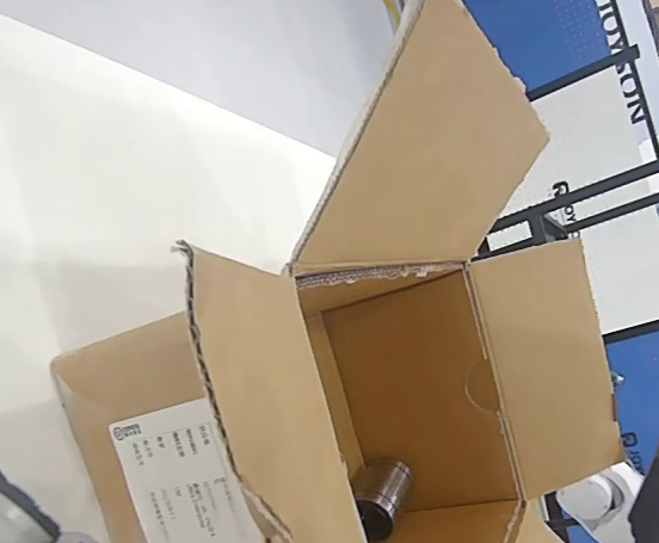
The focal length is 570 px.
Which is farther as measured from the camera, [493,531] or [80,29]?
[80,29]

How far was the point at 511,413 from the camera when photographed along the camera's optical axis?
1.611 ft

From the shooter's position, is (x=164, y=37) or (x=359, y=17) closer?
(x=164, y=37)

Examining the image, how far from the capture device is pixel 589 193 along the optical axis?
1153mm

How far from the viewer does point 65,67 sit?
0.41m

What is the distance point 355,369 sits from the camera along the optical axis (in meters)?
0.56

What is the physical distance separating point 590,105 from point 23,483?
3323 millimetres

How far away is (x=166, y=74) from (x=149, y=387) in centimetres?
149.5

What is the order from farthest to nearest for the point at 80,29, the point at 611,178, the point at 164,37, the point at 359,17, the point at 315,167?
the point at 359,17 > the point at 164,37 > the point at 80,29 > the point at 611,178 > the point at 315,167

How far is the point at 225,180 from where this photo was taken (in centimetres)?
52.0

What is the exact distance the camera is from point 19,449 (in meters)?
0.28

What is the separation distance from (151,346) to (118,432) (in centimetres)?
5.2

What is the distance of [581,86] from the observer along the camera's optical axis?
3.10m

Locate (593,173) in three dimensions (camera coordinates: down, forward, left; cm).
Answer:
(-52.2, 303.3, -138.5)

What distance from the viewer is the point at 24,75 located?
0.38m

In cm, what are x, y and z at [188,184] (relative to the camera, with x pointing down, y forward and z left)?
(-6.5, 47.5, 10.8)

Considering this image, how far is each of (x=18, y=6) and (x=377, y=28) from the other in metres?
2.29

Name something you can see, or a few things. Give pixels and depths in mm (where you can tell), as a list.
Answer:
- dark cylinder (380,492): 482 mm
- box (424,91)
